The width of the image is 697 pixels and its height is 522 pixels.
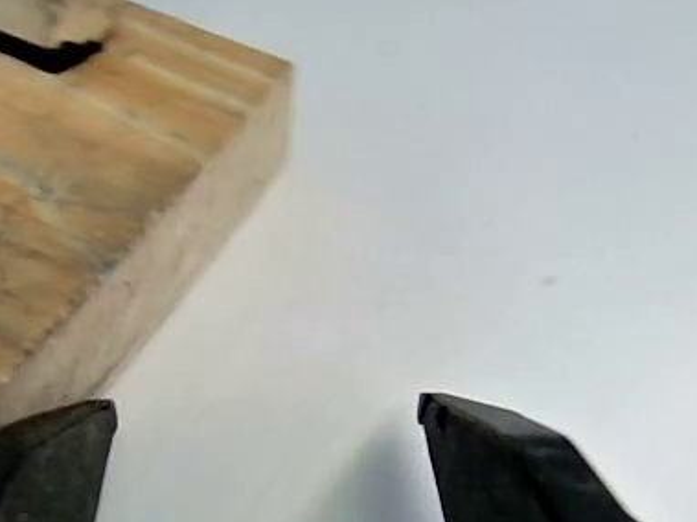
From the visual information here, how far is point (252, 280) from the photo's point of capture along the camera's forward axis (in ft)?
0.437

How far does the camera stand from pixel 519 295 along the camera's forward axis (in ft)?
0.473

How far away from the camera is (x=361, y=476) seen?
10.6 centimetres

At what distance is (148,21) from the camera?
0.148 meters

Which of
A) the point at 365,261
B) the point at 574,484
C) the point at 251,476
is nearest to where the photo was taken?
the point at 574,484

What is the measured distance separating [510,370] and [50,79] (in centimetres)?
12.3

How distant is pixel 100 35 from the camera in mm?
135

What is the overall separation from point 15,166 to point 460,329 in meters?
0.102

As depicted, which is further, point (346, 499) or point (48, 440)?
point (346, 499)

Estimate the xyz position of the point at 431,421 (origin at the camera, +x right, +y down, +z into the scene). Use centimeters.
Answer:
(1.4, 2.7, 9.4)

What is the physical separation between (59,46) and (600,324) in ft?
0.467

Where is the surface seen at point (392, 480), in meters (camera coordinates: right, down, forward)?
(0.009, 0.044, 0.107)

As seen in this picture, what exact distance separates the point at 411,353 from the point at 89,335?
0.227ft

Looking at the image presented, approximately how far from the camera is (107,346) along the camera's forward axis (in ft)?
0.336

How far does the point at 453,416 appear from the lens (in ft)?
0.286

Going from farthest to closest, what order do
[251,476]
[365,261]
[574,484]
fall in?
[365,261], [251,476], [574,484]

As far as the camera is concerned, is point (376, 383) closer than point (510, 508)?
No

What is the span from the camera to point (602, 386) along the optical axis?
0.431ft

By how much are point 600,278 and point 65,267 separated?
0.128 metres

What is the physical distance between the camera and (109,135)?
0.118 m

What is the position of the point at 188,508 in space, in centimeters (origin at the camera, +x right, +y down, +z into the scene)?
(-2.9, 4.5, 9.4)

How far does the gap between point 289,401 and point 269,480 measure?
18mm
